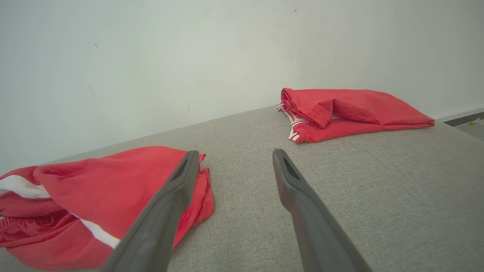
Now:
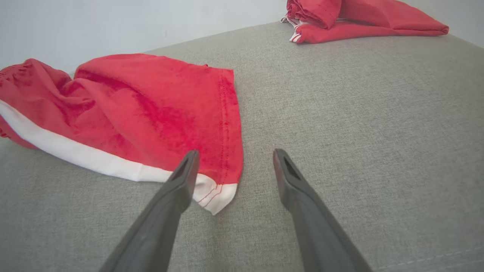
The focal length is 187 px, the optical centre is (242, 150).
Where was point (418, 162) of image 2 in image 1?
out of view
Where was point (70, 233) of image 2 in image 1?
out of view
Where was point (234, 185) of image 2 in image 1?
out of view
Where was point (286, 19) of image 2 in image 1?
[281, 108]
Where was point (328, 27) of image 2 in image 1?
[323, 127]
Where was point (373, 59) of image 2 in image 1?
[372, 164]
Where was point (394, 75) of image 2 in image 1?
[398, 185]
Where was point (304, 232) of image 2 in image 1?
on the gripper
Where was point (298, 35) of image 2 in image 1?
[296, 134]
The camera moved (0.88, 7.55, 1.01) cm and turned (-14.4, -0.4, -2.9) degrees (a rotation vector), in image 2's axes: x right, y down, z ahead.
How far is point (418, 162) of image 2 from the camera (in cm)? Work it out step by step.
In image 1: out of view, so can't triangulate
Depth by eye ≈ 13.1 cm
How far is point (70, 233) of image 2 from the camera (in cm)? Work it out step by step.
In image 1: out of view, so can't triangulate
Depth by eye ≈ 13.5 cm
